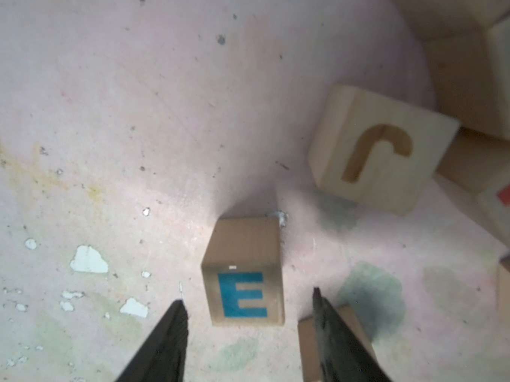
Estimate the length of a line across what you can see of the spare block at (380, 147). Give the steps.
Real size ≈ 2.9 cm
Edges: (362, 203), (396, 100)
Size in pixels = √((396 - 362)² + (203 - 100)²) = 108 px
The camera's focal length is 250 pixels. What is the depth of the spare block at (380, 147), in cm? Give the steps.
Distance from the camera = focal length × real size / size in pixels = 250 × 2.9 / 108 = 6.7 cm
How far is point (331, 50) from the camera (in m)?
0.092
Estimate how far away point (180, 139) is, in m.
0.109
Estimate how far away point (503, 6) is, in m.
0.059
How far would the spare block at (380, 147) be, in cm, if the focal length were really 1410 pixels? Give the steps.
Distance from the camera = focal length × real size / size in pixels = 1410 × 2.9 / 108 = 37.9 cm
